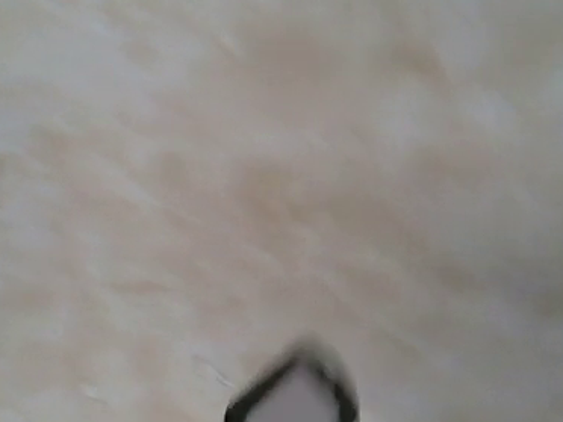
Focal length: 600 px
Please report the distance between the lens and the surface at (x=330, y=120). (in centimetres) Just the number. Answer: 25.6
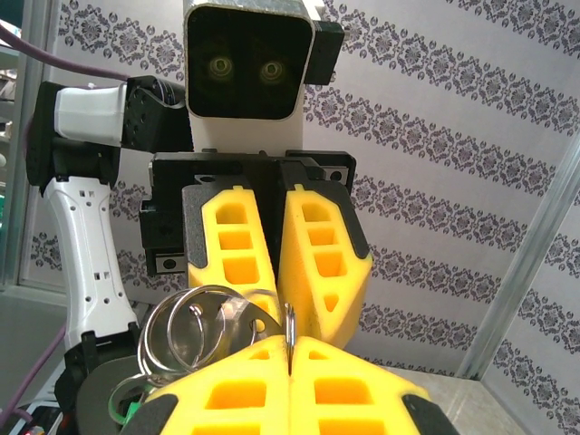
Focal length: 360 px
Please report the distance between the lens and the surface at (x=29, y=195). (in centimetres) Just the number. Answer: 62.7
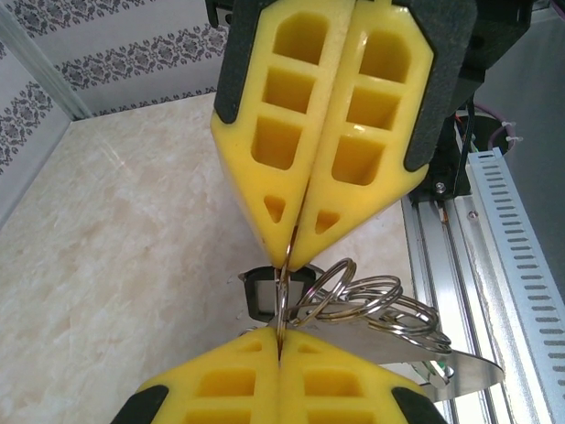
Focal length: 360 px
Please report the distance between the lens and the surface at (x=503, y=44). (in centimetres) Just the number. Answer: 11.3
